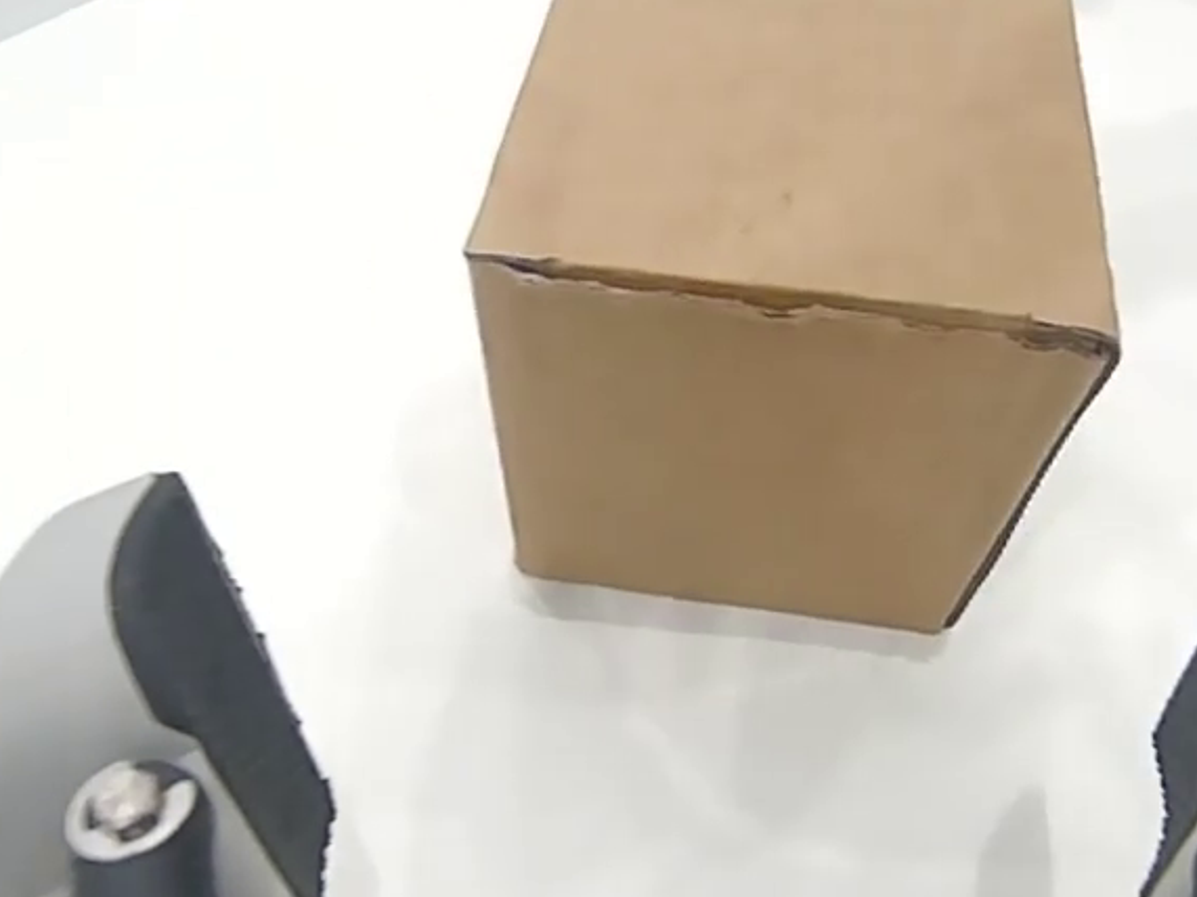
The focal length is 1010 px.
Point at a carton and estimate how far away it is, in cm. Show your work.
Position in the image: (789, 307)
Endpoints: (469, 231), (1118, 328)
Apparent size = sqrt((1118 - 469)**2 + (328 - 231)**2) = 656 px
Actual size ~ 8.1 cm
Distance from the camera = focal length * actual size / apparent size = 1010 * 8.1 / 656 = 12.5 cm
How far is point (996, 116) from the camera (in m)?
0.142
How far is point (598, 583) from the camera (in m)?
0.190
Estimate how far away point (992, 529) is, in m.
0.158
